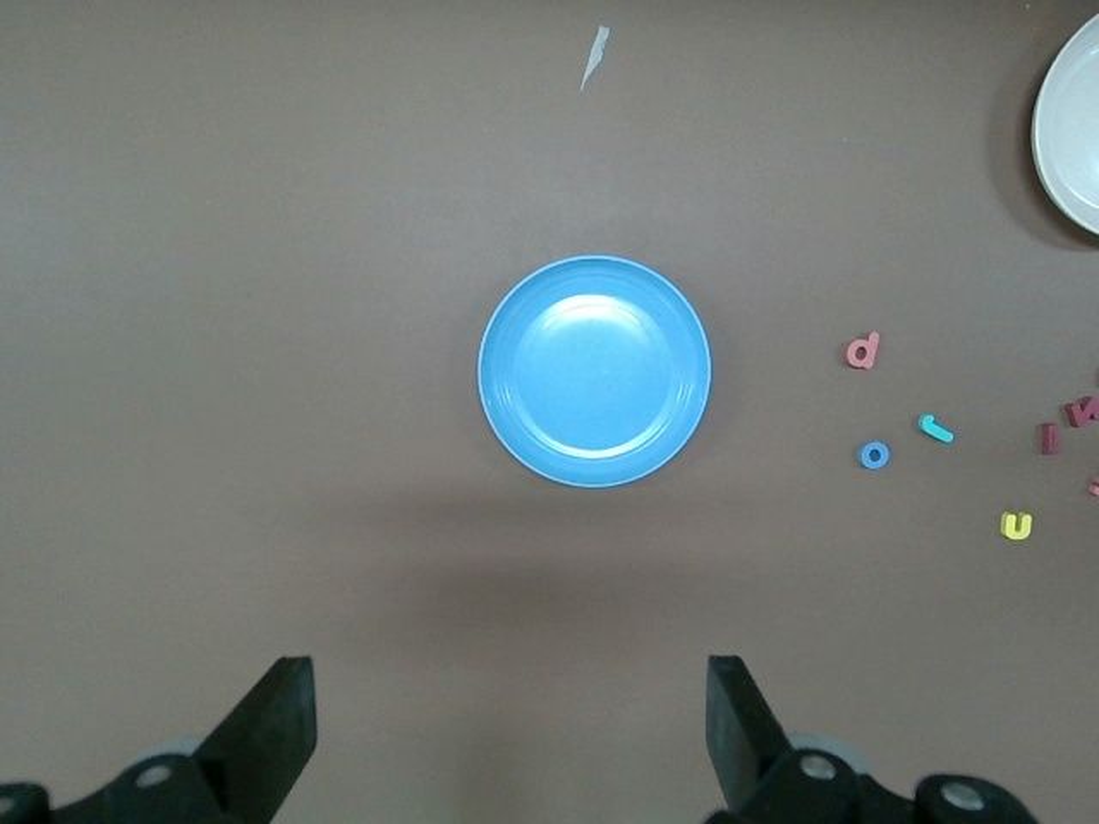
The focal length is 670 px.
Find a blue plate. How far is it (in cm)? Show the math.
Position in the image: (591, 371)
Edge pixels: (542, 476), (647, 266)
Size in the image = √((647 − 542)² + (476 − 266)²) = 235 px
Physical size ≈ 19.9 cm
Depth = focal length × physical size / size in the image = 670 × 19.9 / 235 = 56.7 cm
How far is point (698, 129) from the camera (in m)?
0.566
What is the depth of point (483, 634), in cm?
61.8
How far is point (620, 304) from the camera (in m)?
0.575
